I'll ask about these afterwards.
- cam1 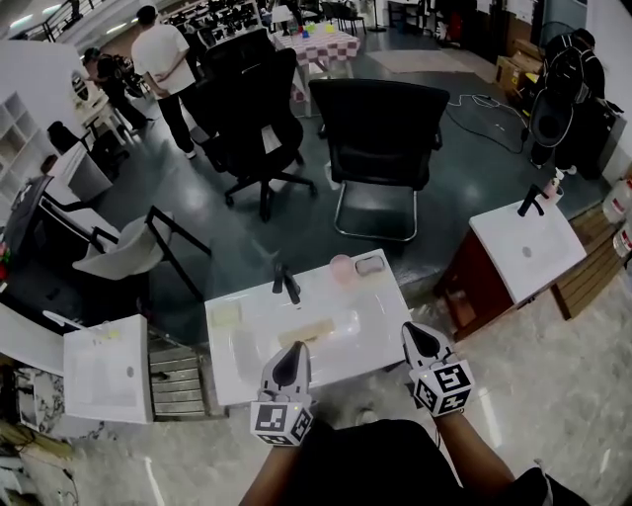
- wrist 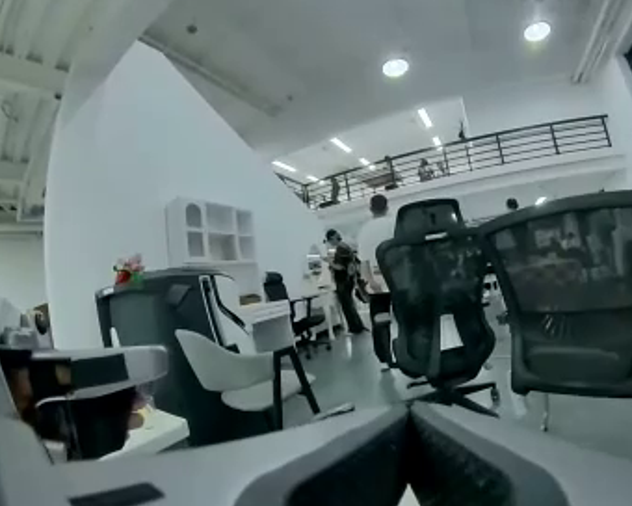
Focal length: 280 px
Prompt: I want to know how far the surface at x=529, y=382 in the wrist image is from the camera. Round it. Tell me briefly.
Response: Maybe 68 cm.

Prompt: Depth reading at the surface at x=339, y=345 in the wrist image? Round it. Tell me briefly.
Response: Maybe 379 cm.

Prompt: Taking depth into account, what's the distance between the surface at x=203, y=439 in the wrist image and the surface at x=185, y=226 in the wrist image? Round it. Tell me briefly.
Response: About 208 cm apart.

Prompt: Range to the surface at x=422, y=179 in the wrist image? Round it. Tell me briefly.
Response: Somewhere near 634 cm.

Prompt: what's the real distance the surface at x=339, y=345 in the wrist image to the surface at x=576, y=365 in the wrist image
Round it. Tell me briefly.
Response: ~338 cm

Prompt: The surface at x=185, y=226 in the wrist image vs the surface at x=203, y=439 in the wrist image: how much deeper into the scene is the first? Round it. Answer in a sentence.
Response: My estimate is 156 cm.

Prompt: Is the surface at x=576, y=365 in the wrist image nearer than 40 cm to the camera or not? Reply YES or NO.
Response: NO

